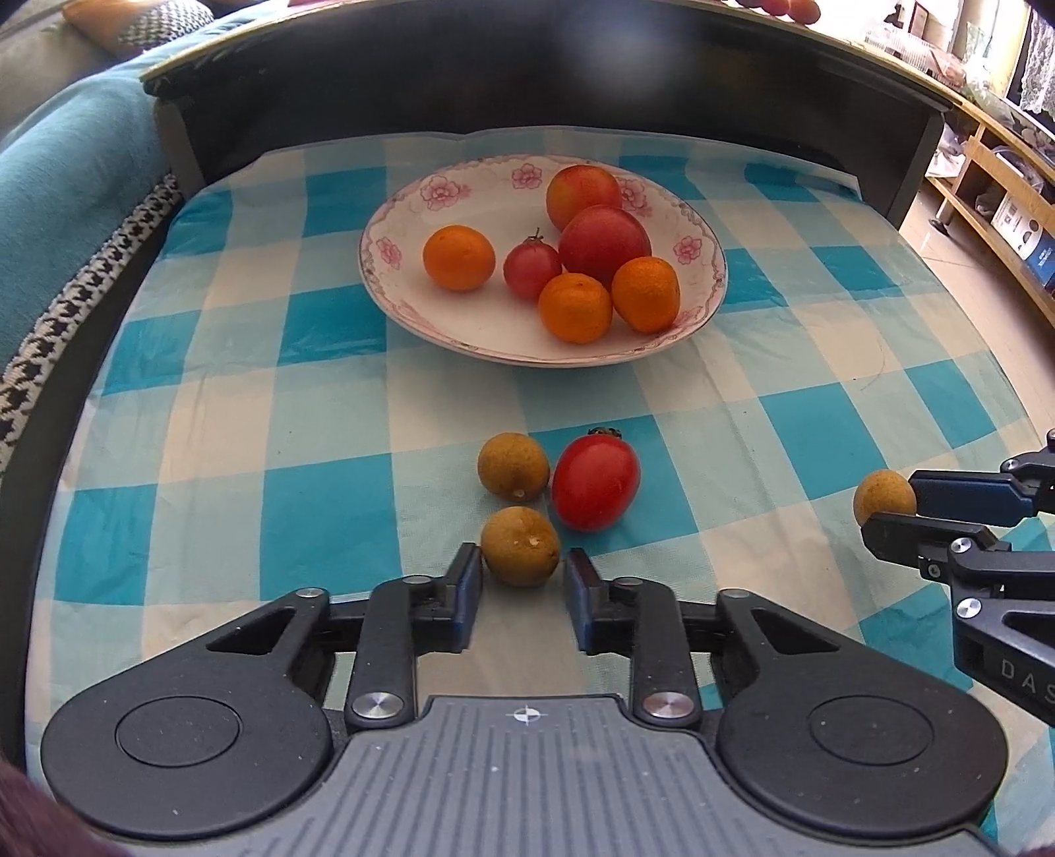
Question: Does the loose tomato at (595, 483) fit in 70 mm of space side to side?
Answer: Yes.

Question: Can you tell me which is farther away, the oranges at (459, 258) or the longans at (519, 556)?
Answer: It's the oranges.

Question: Tell me the distance from the viewpoint to the loose tomato at (595, 483). Report lengths in millimeters. A rough figure will do.
Answer: About 168 mm.

Question: Which is further into the scene, the cabinet at (528, 86) or the checked tablecloth at (277, 409)?
Answer: The cabinet is more distant.

